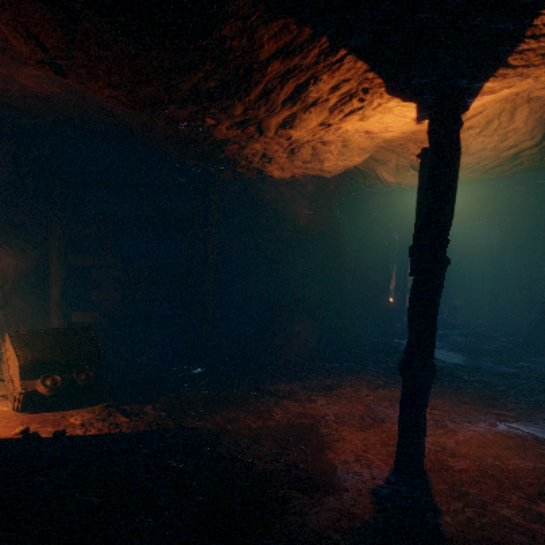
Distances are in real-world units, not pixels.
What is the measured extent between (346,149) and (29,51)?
569 cm

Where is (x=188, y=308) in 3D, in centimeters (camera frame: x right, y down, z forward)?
(-204, 87, 1014)

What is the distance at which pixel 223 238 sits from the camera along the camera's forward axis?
39.2 ft

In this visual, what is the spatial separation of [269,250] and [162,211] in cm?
352

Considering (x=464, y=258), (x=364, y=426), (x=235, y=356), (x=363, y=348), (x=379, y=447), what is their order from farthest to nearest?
(x=464, y=258), (x=363, y=348), (x=235, y=356), (x=364, y=426), (x=379, y=447)

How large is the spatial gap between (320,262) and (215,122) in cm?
866

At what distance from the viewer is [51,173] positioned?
9213 mm

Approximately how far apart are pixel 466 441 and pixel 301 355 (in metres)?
4.62

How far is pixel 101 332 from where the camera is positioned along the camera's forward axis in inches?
450

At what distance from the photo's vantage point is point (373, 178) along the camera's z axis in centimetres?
1047

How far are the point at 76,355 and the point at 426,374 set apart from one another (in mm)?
5527

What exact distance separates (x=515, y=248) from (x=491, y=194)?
505 centimetres

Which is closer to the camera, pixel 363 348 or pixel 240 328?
pixel 240 328

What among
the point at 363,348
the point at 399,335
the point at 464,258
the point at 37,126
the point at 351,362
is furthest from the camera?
the point at 464,258

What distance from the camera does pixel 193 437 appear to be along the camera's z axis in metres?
6.04

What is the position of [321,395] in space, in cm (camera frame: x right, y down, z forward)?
(95, 246, 851)

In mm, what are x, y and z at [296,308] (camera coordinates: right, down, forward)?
(588, 984, 11636)

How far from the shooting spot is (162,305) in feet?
37.1

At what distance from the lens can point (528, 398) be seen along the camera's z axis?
923 centimetres

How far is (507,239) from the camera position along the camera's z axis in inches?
750

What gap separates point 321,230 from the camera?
38.5 ft

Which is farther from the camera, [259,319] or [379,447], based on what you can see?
[259,319]

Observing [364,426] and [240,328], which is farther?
[240,328]
